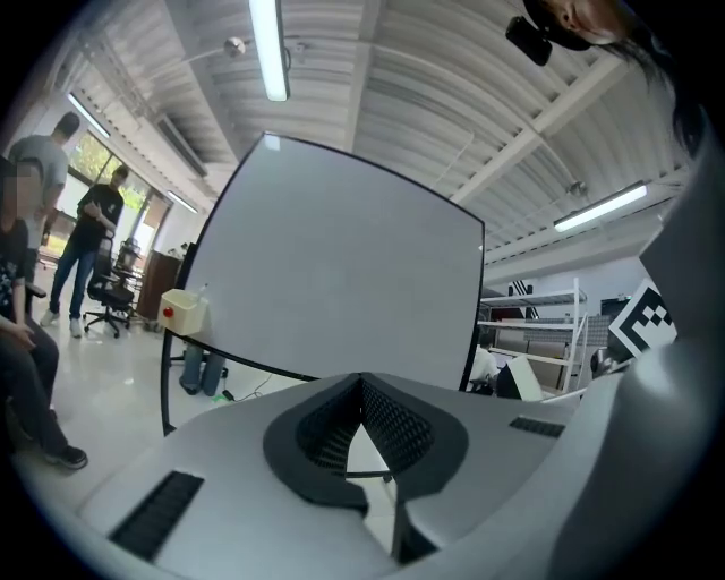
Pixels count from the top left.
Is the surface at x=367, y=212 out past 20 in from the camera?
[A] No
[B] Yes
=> [B] Yes
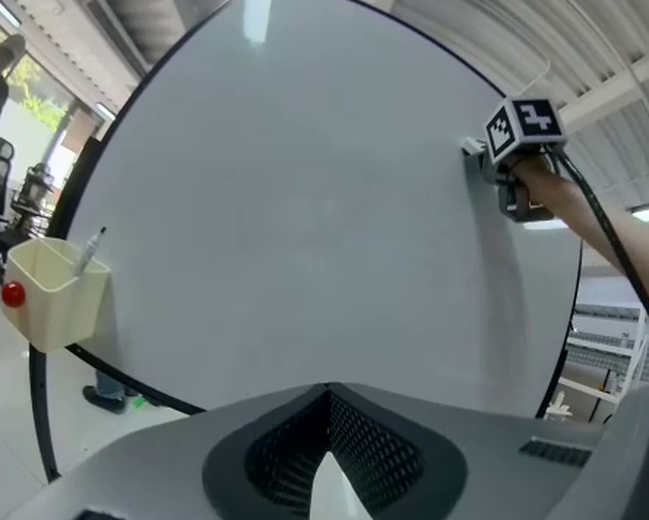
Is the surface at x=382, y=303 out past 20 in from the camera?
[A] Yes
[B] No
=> [B] No
